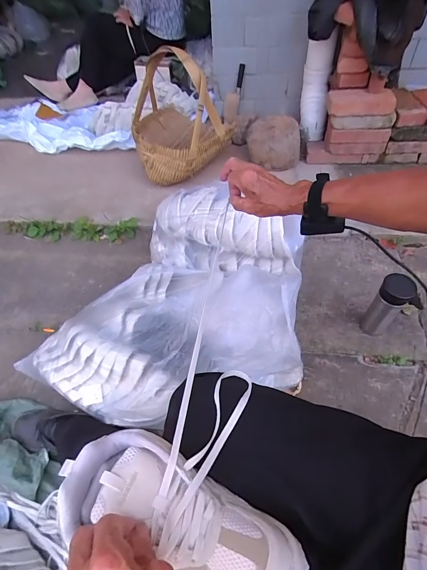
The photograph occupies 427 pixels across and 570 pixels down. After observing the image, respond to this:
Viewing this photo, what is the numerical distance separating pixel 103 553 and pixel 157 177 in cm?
129.5

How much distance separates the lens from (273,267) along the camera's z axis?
0.89m

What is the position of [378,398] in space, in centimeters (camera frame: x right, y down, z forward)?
(42.1, 28.8, 79.5)

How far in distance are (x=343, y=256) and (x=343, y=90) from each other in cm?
64.5

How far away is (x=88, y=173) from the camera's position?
4.728 feet

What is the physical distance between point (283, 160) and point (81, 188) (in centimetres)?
87.2

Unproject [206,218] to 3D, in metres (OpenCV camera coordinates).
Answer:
(-0.021, -0.181, 0.857)

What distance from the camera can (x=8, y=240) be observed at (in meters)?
1.24

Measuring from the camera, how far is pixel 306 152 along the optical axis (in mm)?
1413

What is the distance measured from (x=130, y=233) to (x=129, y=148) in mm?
559

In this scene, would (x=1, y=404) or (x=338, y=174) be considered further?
(x=338, y=174)

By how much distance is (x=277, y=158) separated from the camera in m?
1.30

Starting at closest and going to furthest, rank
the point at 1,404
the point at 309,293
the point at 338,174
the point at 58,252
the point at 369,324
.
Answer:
1. the point at 1,404
2. the point at 369,324
3. the point at 309,293
4. the point at 58,252
5. the point at 338,174

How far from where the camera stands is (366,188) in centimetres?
42.6

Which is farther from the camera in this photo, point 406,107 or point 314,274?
point 406,107

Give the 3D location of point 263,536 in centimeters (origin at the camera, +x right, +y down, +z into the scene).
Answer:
(4.8, 23.9, 29.7)

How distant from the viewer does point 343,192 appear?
445 mm

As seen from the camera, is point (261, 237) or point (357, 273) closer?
point (261, 237)

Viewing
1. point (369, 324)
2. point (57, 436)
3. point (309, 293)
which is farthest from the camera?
point (309, 293)

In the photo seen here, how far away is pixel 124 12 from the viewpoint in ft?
4.85

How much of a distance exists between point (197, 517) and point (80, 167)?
1528 millimetres

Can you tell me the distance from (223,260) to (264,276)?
23.0 cm

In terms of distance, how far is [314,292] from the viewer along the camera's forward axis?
1023 millimetres
